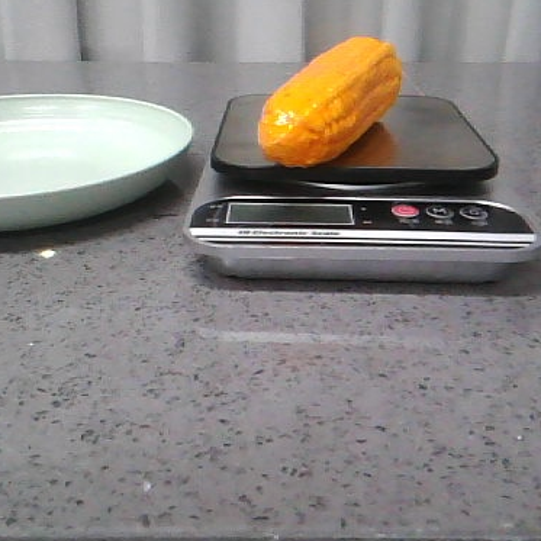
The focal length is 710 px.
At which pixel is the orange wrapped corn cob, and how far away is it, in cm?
(329, 99), 31.0 cm
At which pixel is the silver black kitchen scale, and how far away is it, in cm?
(356, 177), 32.3 cm
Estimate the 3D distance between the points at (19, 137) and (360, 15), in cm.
47.0
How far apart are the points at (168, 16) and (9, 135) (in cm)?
32.9
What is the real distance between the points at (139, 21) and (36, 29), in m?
0.110
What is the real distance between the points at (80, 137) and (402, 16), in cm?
41.4
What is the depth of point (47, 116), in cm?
48.3
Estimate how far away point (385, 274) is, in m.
0.286
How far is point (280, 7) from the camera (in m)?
0.740
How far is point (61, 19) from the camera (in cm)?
75.3
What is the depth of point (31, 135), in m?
0.477
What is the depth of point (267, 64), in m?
0.768
